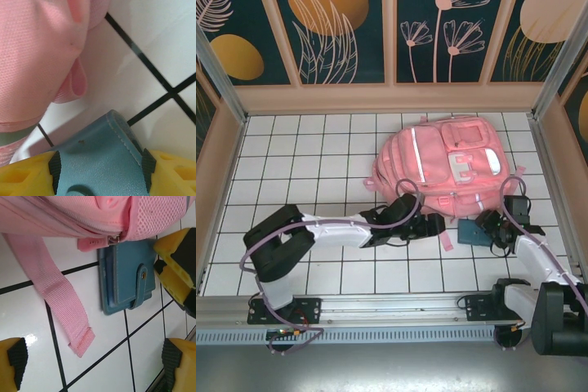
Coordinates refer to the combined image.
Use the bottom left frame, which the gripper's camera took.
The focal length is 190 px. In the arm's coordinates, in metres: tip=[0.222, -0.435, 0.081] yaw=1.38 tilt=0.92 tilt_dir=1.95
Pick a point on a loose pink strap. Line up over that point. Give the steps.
Loose pink strap: at (61, 300)
Spot straight below the gripper: (24, 323)
Offset right in the image ≈ 0.030 m
Offset up in the image ≈ 0.014 m
Image right, in the arm's axes = (cos(yaw), sin(yaw)) = (cos(1.38), sin(1.38)) = (0.190, 0.982)
Image up, in the arm's axes = (-sin(yaw), cos(yaw)) = (-0.982, 0.190)
Move = offset right × image right + offset up × image up = 0.030 × (0.190, 0.982) + 0.014 × (-0.982, 0.190) = (-0.008, 0.032) m
Target = tip + move = (0.222, -0.435) + (-0.008, 0.032) = (0.214, -0.403) m
Length of the move = √((-0.008)² + 0.032²) = 0.033 m
Already lined up (within 0.02 m)? 0.033 ≥ 0.02, so no
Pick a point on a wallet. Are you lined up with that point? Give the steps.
Wallet: at (126, 276)
Spot straight below the gripper: (24, 323)
Offset right in the image ≈ 0.106 m
Offset up in the image ≈ 0.034 m
Image right, in the arm's axes = (cos(yaw), sin(yaw)) = (cos(1.38), sin(1.38)) = (0.190, 0.982)
Image up, in the arm's axes = (-sin(yaw), cos(yaw)) = (-0.982, 0.190)
Move = offset right × image right + offset up × image up = 0.106 × (0.190, 0.982) + 0.034 × (-0.982, 0.190) = (-0.013, 0.111) m
Target = tip + move = (0.222, -0.435) + (-0.013, 0.111) = (0.209, -0.324) m
Length of the move = √((-0.013)² + 0.111²) = 0.112 m
Lined up (within 0.02 m)? 0.112 ≥ 0.02, so no
